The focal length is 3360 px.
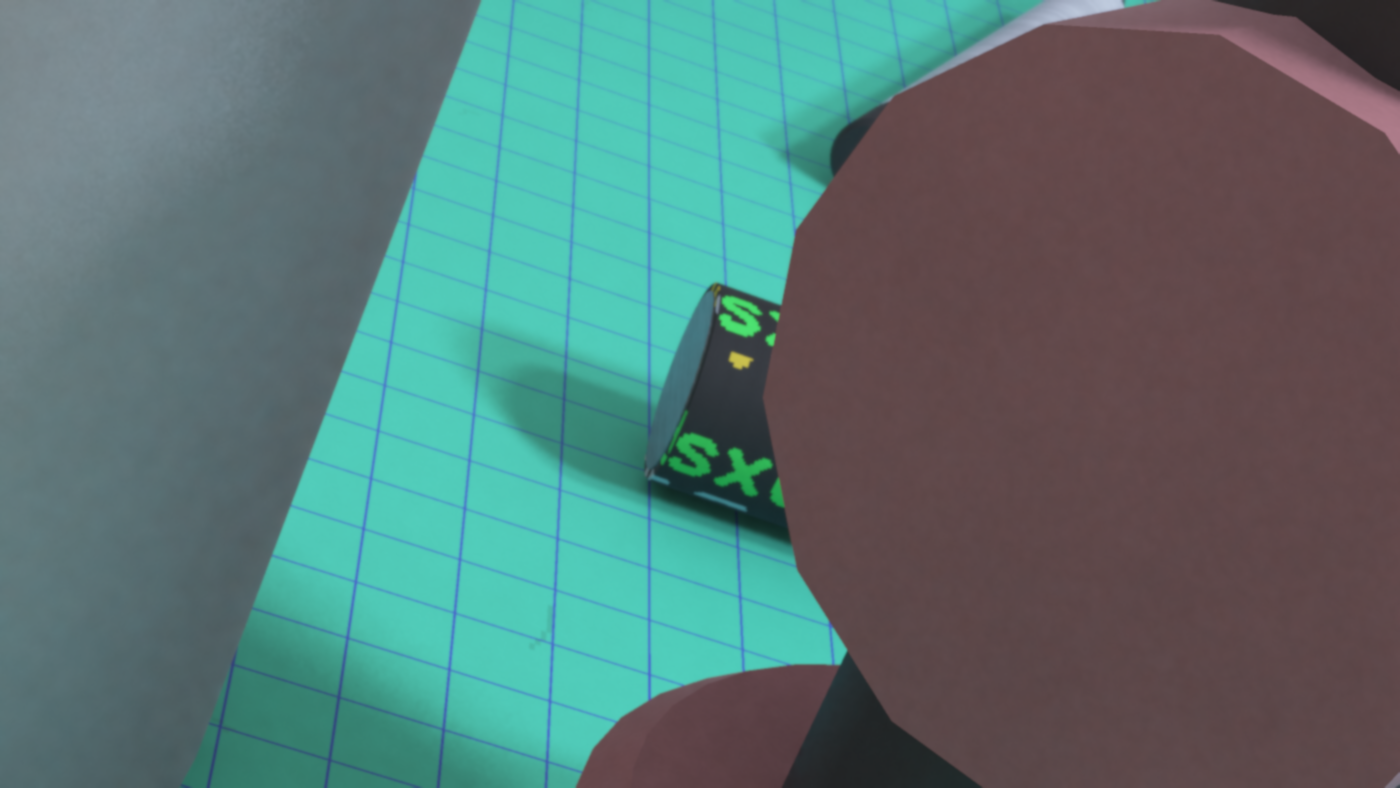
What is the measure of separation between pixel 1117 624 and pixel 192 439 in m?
0.087

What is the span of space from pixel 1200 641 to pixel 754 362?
164mm

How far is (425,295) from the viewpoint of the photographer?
0.439 m

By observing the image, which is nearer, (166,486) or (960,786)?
(960,786)

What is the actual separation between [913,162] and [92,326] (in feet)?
0.238

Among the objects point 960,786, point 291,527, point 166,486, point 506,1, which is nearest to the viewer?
point 960,786

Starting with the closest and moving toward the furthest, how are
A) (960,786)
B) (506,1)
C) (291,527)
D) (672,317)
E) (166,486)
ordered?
(960,786)
(166,486)
(291,527)
(672,317)
(506,1)

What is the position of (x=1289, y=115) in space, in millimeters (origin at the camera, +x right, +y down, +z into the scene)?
(41, -19, 233)

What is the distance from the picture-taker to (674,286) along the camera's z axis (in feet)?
1.542

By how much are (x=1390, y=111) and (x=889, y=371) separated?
0.144 ft

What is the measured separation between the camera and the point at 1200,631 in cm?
24.5

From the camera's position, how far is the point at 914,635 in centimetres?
25.9

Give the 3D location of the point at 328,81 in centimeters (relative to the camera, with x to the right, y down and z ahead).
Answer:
(-3.1, -2.6, 27.6)

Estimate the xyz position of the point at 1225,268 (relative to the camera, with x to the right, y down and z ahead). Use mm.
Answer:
(37, -9, 238)

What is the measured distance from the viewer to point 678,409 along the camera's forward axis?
408 millimetres

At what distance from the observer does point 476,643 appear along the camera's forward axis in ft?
1.220

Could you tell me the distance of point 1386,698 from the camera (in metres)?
0.238

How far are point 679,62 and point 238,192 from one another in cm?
27.1

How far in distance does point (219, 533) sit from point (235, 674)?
0.051 meters

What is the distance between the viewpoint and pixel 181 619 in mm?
305

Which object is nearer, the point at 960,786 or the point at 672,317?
the point at 960,786

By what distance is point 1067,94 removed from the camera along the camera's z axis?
0.797 feet

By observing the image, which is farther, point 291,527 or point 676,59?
point 676,59
